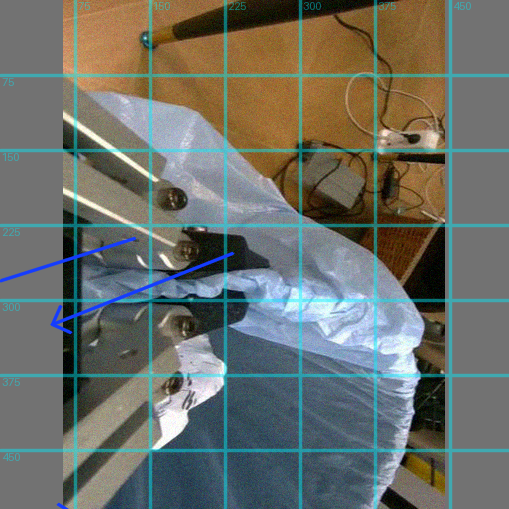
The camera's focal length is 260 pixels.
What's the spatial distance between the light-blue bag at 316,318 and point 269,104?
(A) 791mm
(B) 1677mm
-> A
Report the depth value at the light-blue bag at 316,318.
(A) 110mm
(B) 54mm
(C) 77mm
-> A
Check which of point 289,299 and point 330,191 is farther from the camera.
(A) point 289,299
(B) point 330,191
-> B
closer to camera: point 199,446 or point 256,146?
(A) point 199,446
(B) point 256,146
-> A
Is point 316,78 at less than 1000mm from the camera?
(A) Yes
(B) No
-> A
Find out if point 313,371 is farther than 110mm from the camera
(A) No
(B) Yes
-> B
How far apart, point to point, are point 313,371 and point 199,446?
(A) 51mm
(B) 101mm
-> B
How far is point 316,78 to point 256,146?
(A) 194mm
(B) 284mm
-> B
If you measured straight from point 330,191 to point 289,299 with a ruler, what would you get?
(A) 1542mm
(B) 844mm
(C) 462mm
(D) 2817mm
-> B
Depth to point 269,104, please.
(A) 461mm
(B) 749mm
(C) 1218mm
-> B
